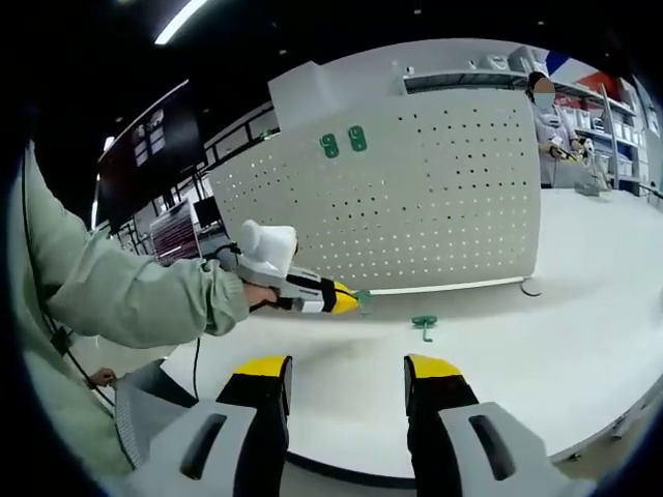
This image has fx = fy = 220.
Can you tell how far pixel x=436, y=286 is from the camera, in inches?
Answer: 16.4 inches
What depth does the camera see pixel x=295, y=433 at, in inches?
Answer: 8.5 inches
Depth reading at pixel x=295, y=120, in inches?
Answer: 97.1 inches
Depth to pixel x=246, y=297, please. Measure in inches.
Answer: 10.1 inches
what is distance between pixel x=295, y=120 and pixel x=295, y=433
Measure in inches.
Answer: 121.2 inches
